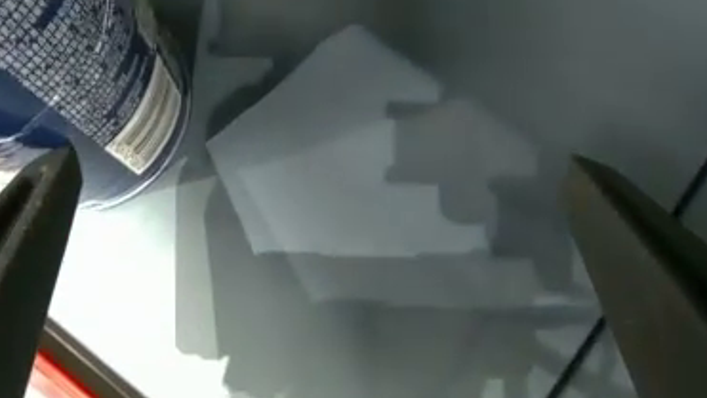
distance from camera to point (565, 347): 0.191 m.
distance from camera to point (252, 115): 0.197 m.
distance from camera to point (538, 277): 0.194 m.
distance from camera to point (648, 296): 0.099 m.
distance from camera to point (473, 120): 0.201 m.
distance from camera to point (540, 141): 0.202 m.
